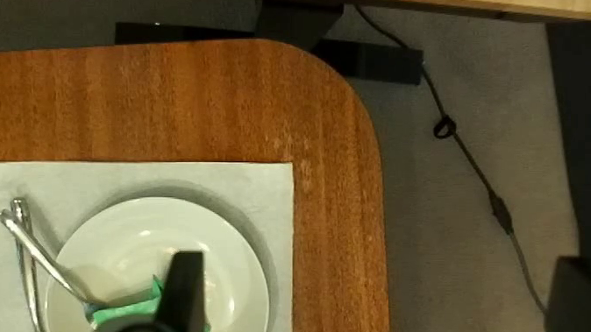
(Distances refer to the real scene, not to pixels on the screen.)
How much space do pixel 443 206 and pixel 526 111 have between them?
288 millimetres

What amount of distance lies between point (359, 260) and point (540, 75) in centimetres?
103.0

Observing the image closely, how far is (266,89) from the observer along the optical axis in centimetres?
66.4

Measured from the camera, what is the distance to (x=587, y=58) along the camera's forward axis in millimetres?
1530

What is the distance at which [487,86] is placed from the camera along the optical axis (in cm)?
151.3

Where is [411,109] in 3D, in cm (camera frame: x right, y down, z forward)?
(26.1, -12.7, 149.2)

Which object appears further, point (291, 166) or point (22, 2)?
point (22, 2)

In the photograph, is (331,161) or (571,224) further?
(571,224)

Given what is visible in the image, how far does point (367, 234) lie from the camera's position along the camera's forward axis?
2.213 feet

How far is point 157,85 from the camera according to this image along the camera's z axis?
651mm

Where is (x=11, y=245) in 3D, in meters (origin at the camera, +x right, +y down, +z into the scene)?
(-0.287, 0.080, 0.629)

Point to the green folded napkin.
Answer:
(125, 312)

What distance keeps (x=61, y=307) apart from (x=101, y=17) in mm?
981

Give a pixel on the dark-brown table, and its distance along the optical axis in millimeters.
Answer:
(338,240), 671 millimeters

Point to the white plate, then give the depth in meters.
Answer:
(235,261), 0.640 meters

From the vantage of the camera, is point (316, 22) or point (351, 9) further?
point (351, 9)

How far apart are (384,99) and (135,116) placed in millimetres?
917

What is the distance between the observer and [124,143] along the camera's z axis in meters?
0.646

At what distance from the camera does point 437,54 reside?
1501 mm

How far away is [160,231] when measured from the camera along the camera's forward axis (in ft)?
2.078
